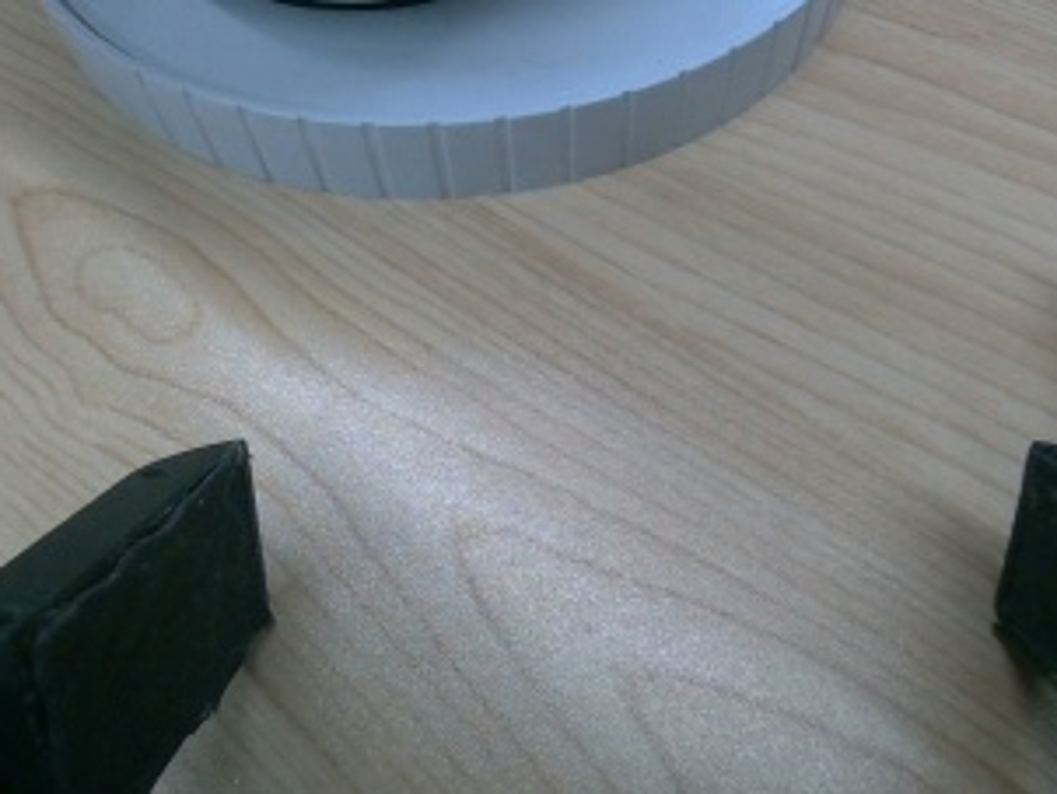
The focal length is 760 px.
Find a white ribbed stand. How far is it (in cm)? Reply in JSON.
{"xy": [446, 96], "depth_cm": 11.8}
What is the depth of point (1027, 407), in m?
0.11
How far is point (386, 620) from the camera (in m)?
0.10
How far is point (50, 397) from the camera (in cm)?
11.0
